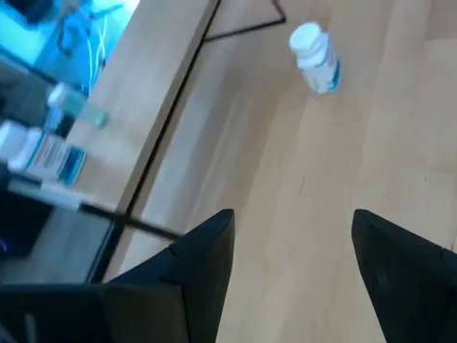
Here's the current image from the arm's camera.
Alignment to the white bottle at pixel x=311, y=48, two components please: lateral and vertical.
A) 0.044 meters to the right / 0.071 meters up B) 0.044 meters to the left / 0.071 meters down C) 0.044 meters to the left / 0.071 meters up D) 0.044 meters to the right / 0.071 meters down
A
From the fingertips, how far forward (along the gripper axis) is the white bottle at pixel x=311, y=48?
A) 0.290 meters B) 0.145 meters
A
